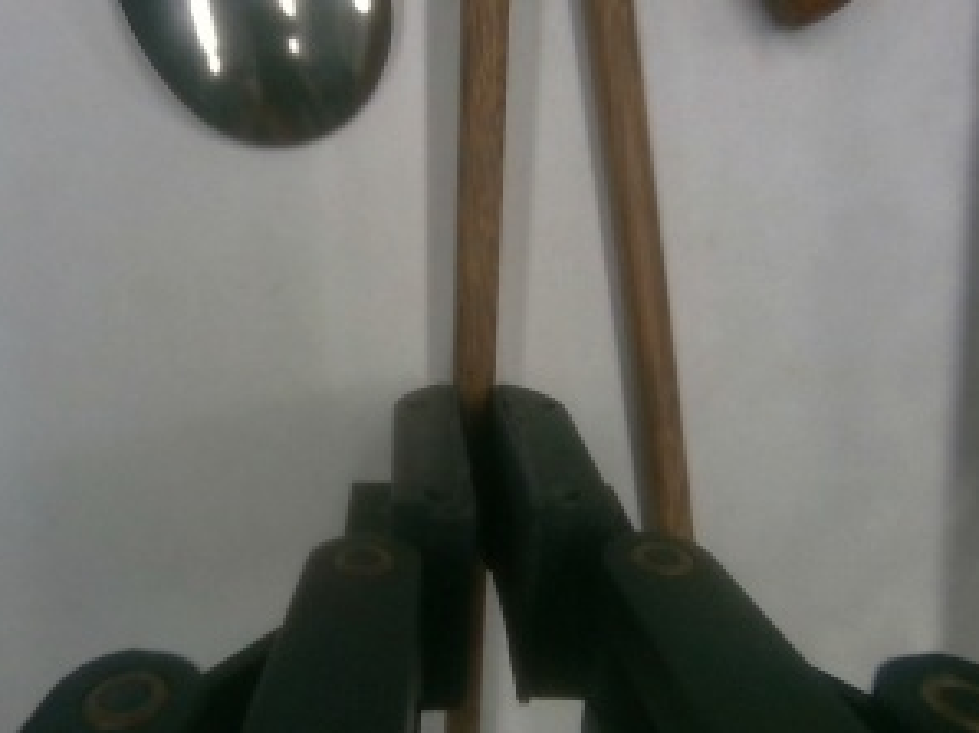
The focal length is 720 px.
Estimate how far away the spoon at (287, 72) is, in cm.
10.5
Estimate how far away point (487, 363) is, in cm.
10.6
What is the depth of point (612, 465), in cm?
11.6
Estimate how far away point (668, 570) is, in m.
0.06
